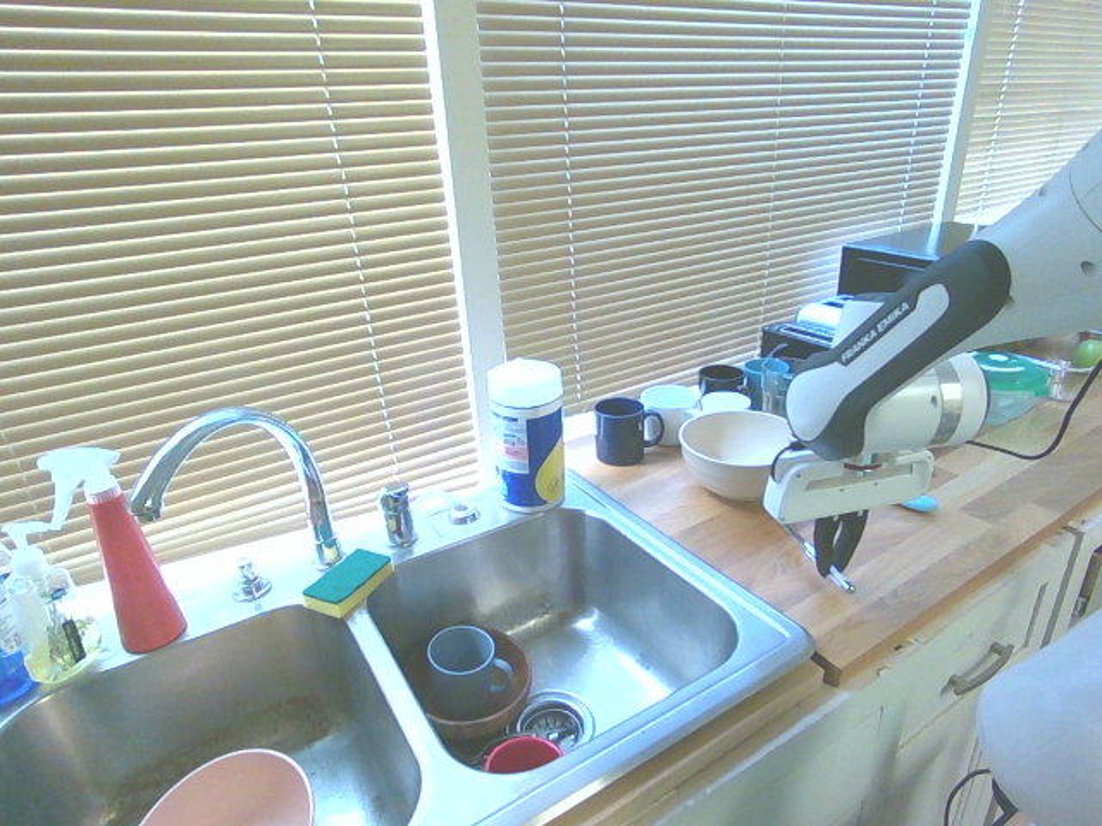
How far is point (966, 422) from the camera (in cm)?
61.2
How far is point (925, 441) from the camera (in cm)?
62.0
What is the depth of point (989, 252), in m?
0.461
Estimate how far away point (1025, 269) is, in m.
0.445
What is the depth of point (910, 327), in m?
0.512
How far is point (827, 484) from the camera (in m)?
0.763
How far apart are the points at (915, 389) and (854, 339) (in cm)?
8.6
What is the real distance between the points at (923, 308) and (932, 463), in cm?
34.8
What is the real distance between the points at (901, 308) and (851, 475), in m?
0.299
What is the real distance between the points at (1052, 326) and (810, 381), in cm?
19.2
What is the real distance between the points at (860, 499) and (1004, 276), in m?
0.384
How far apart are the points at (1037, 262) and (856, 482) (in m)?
0.375
